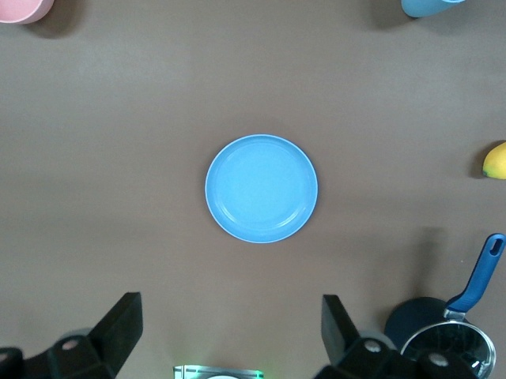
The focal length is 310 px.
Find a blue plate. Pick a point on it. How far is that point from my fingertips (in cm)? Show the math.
Where the fingertips would meet: pixel (234, 302), depth: about 16.4 cm
Blue plate: pixel (261, 181), depth: about 56.0 cm
Ahead = object depth - fingertip depth = 56.0 - 16.4 = 39.6 cm
Right of the fingertips: about 2.2 cm
Down from the fingertips: about -7.7 cm
Straight-line distance = sqrt(ahead^2 + right^2 + down^2) = sqrt(39.6^2 + 2.2^2 + (-7.7)^2) = 40.4 cm
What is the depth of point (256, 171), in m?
0.556
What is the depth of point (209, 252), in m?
0.603
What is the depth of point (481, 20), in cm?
49.3
